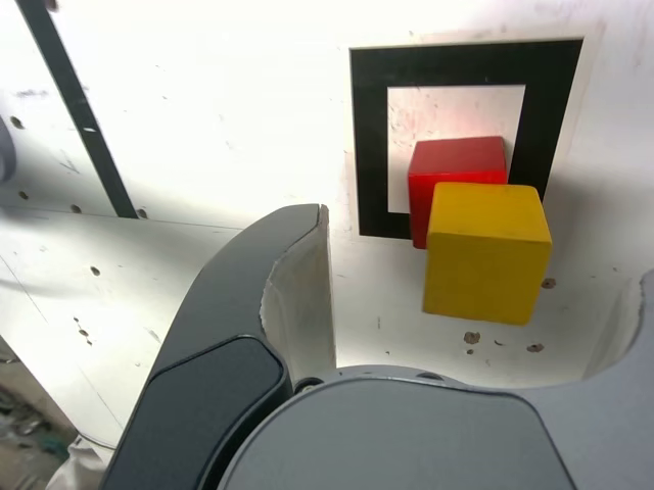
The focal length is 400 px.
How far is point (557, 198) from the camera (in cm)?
20.1
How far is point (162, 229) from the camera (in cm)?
29.7
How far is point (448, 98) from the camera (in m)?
0.188
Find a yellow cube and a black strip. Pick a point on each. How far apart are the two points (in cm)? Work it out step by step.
Yellow cube: pixel (489, 250), depth ≈ 13.7 cm
Black strip: pixel (82, 111), depth ≈ 25.5 cm
Offset in the image plane ≈ 23.1 cm
Depth offset = 25.5 - 13.7 = 11.8 cm
Straight-line distance = √(offset in the image plane² + depth offset²) = √(23.1² + 11.8²) = 25.9 cm
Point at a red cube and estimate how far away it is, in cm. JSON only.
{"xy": [455, 160], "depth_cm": 17.7}
